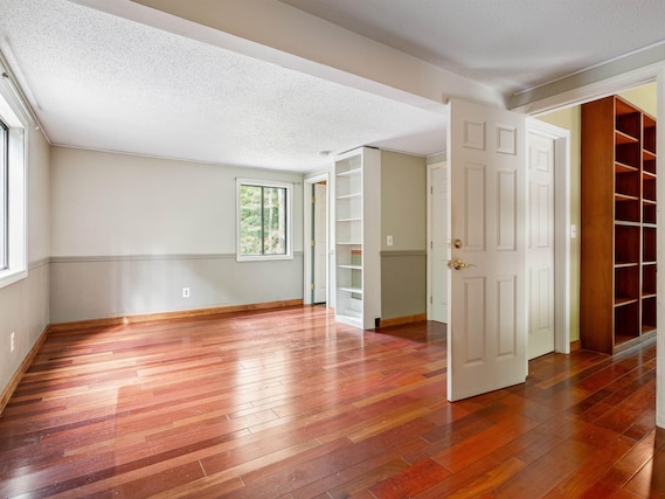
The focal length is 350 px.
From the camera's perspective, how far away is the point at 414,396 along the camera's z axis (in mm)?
2499

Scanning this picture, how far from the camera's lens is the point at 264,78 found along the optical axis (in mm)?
2478

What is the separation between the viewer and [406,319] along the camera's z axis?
4.83m

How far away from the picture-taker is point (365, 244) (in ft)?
14.8

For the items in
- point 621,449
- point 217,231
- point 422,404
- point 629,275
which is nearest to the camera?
point 621,449

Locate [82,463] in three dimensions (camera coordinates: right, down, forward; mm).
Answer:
(-1239, 1058, 1693)

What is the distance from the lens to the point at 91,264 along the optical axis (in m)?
4.37

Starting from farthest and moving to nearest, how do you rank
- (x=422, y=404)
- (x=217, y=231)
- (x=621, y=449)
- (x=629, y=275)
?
1. (x=217, y=231)
2. (x=629, y=275)
3. (x=422, y=404)
4. (x=621, y=449)

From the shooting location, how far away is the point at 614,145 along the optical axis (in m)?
3.38

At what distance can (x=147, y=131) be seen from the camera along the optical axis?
12.1ft

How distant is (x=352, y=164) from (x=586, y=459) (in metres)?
4.00

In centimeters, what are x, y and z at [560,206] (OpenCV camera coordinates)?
(214, -41, 339)

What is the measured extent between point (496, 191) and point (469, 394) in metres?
1.45

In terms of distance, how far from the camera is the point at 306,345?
3.74 m

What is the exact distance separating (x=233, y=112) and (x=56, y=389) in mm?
2613

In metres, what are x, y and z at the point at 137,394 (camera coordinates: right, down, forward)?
(-1.41, 1.04, 2.48)

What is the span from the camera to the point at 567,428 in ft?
6.88

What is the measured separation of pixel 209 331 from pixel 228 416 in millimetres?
2244

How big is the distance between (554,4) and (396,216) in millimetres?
3103

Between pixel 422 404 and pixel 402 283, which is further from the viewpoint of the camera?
pixel 402 283

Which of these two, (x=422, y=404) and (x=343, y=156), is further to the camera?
(x=343, y=156)

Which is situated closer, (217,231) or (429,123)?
(429,123)

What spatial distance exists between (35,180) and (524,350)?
4608 mm
